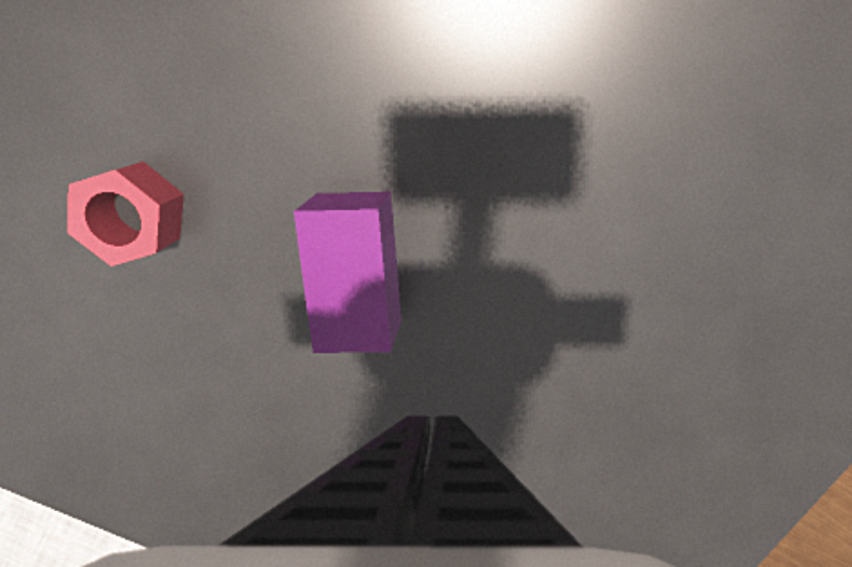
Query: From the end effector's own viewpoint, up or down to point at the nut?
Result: Shift up.
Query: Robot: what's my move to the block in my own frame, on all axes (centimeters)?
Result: 3.7 cm to the left, 0.0 cm up and 8.9 cm forward to reach the block.
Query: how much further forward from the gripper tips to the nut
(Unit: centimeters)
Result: The nut: 10.8 cm.
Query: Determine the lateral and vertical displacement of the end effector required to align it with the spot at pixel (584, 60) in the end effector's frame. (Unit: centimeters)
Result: 4.5 cm to the right and 7.1 cm up should do it.
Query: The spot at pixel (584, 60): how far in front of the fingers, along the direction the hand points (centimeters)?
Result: Close to 11.1 cm.
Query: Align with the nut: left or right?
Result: Pretty sure it's left.
